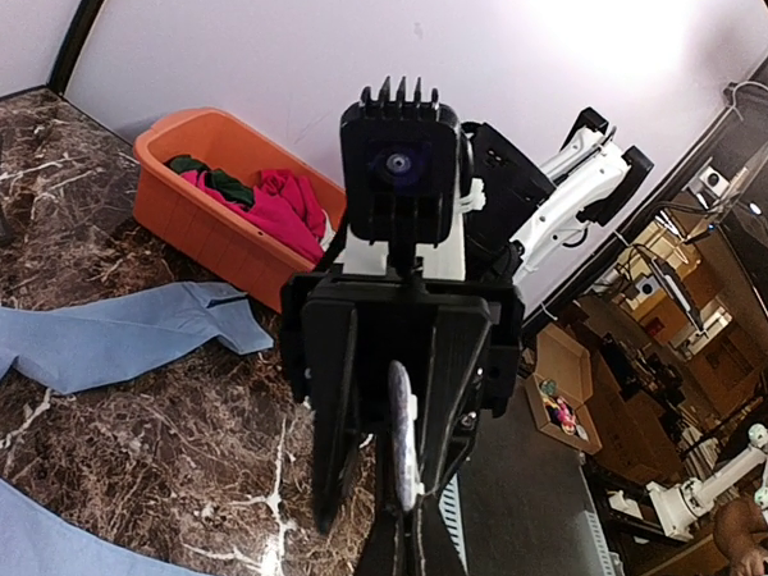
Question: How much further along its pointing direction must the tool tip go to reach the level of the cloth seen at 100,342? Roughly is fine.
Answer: 0.20 meters

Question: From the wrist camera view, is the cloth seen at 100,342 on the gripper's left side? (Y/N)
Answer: Y

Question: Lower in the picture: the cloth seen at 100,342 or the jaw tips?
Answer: the jaw tips

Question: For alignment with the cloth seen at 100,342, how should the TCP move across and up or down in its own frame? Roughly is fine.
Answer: 0.26 meters left, 0.09 meters down

